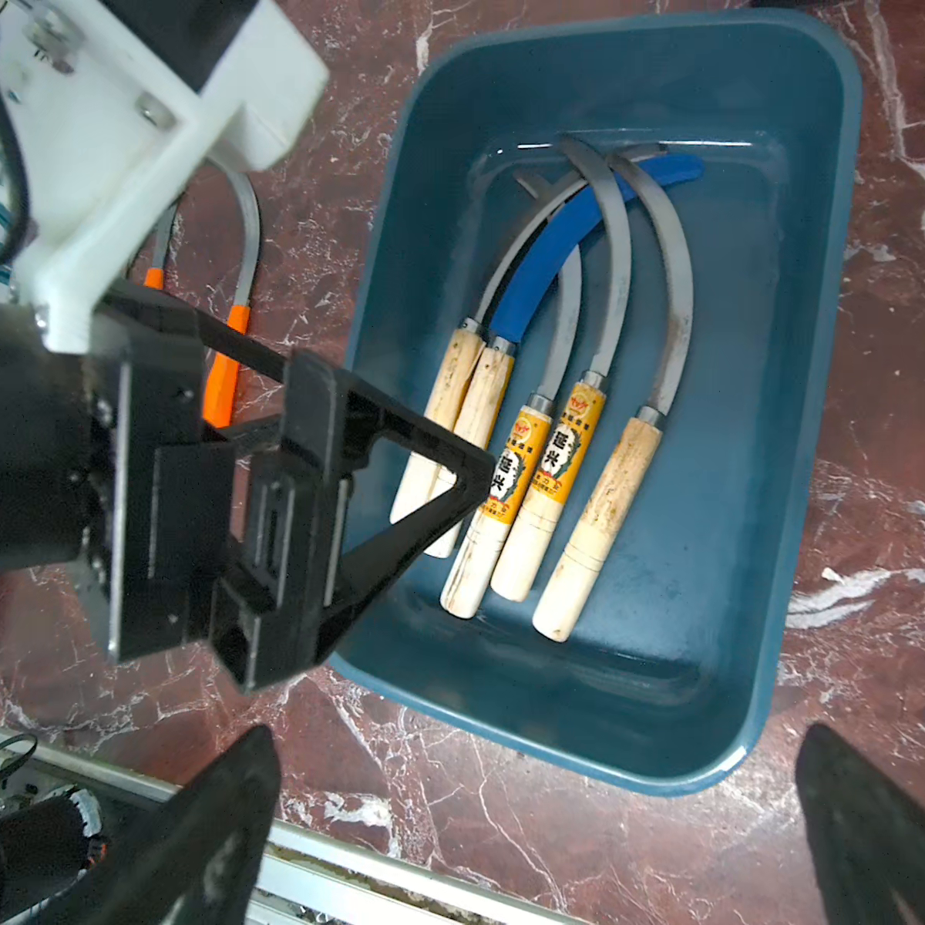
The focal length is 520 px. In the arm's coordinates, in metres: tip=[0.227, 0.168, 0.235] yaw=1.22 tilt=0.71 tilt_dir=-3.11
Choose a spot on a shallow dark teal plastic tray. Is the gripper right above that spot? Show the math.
Shallow dark teal plastic tray: at (636, 704)
Spot straight below the gripper: (650, 621)
Error right in the picture: about -0.008 m
Error up in the picture: about -0.040 m
Picture right, in the arm's axes = (cos(yaw), sin(yaw)) = (cos(1.22), sin(1.22)) = (0.344, 0.939)
Picture up, in the arm's axes = (-sin(yaw), cos(yaw)) = (-0.939, 0.344)
Move = error right * picture right + error up * picture up = -0.008 * (0.344, 0.939) + (-0.040) * (-0.939, 0.344) = (0.035, -0.021) m
Goal = tip + move = (0.227, 0.168) + (0.035, -0.021) = (0.262, 0.147) m
Distance to move = sqrt(0.035^2 + (-0.021)^2) = 0.041 m
Lined up (within 0.02 m)? 0.041 >= 0.02, so no
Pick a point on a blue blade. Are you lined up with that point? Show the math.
Blue blade: at (672, 168)
Spot straight below the gripper: (650, 621)
Error right in the picture: about 0.023 m
Error up in the picture: about 0.259 m
Picture right, in the arm's axes = (cos(yaw), sin(yaw)) = (cos(1.22), sin(1.22)) = (0.344, 0.939)
Picture up, in the arm's axes = (-sin(yaw), cos(yaw)) = (-0.939, 0.344)
Move = error right * picture right + error up * picture up = 0.023 * (0.344, 0.939) + 0.259 * (-0.939, 0.344) = (-0.235, 0.111) m
Goal = tip + move = (0.227, 0.168) + (-0.235, 0.111) = (-0.008, 0.279) m
Distance to move = sqrt((-0.235)^2 + 0.111^2) = 0.260 m
Lined up (within 0.02 m)? 0.260 >= 0.02, so no
